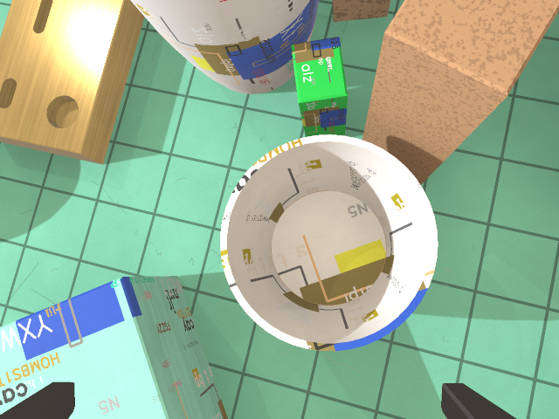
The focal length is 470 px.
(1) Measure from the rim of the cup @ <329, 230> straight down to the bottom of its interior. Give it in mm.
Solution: Around 49 mm.
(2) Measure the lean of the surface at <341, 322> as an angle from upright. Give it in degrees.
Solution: Around 12 deg.
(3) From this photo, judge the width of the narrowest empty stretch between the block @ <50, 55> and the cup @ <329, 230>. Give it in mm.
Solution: Around 89 mm.
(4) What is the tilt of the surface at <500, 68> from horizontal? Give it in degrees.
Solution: Around 0 deg.
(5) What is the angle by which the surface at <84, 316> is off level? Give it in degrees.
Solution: Around 0 deg.
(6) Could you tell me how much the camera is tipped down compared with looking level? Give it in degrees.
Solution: Around 80 deg.
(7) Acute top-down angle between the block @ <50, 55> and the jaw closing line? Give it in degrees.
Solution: Around 77 deg.
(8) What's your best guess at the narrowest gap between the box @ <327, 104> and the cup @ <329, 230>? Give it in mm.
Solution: Around 14 mm.
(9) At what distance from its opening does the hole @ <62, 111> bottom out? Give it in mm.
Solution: Around 7 mm.
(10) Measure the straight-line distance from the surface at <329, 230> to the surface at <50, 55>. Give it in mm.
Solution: Around 160 mm.
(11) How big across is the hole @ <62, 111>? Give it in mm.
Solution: Around 16 mm.
